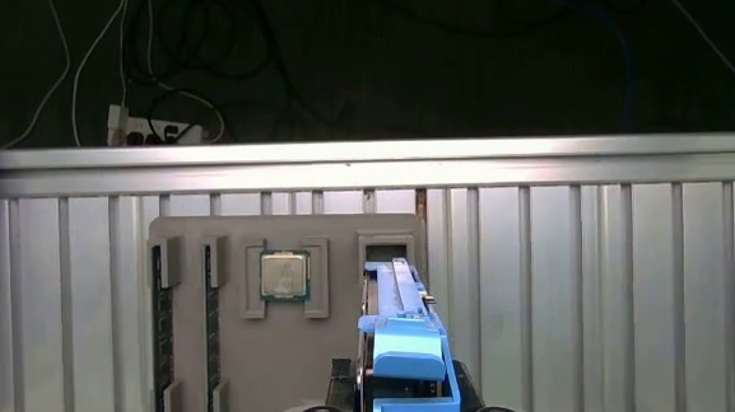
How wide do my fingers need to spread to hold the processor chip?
The processor chip: about 0.034 m.
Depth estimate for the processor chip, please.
It's about 0.370 m away.
